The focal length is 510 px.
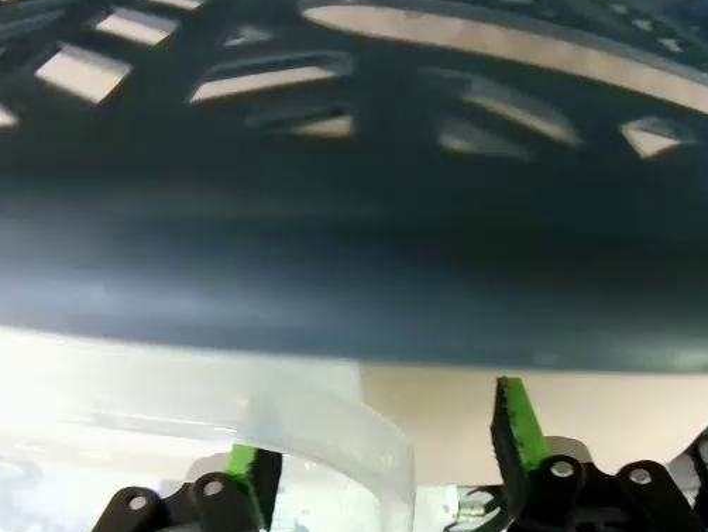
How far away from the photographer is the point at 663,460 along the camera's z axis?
287 mm

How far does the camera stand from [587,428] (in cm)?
25.1

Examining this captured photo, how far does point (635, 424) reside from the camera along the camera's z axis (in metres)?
0.253

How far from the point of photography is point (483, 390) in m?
0.224

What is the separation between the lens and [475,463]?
267mm

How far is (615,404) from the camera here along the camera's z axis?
23.8 centimetres
